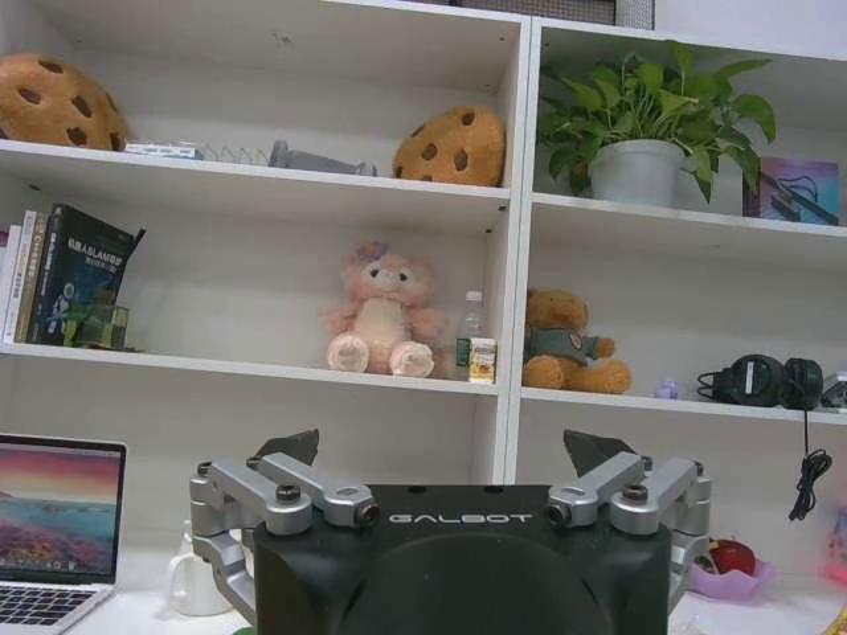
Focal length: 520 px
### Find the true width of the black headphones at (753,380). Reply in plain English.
The physical width of the black headphones at (753,380) comes out to 0.092 meters.

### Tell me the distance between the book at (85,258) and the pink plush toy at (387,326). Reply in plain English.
The 3D distance between the book at (85,258) and the pink plush toy at (387,326) comes to 0.596 meters.

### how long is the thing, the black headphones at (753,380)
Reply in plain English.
Measured end to end, the black headphones at (753,380) is approximately 0.249 meters.

